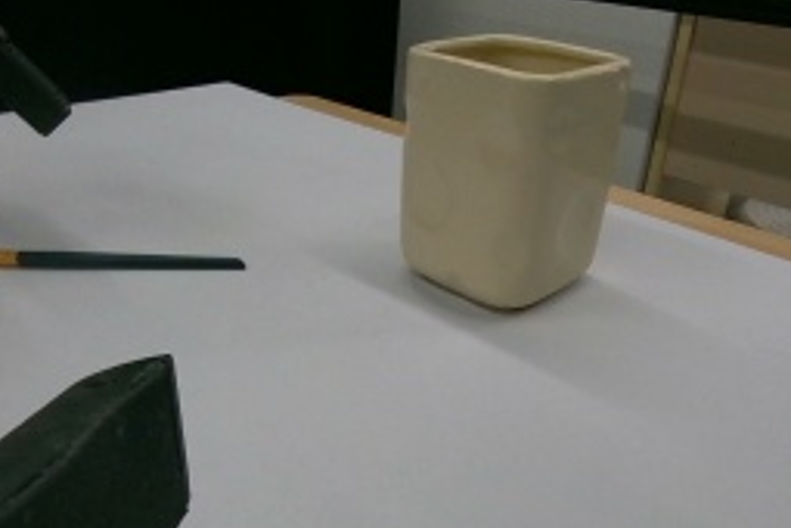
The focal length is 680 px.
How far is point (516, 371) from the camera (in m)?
0.275
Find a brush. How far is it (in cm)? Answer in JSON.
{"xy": [72, 256], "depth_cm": 33.1}
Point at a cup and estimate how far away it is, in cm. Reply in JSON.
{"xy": [510, 166], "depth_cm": 27.2}
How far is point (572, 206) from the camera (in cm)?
30.0
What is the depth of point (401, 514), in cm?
20.6
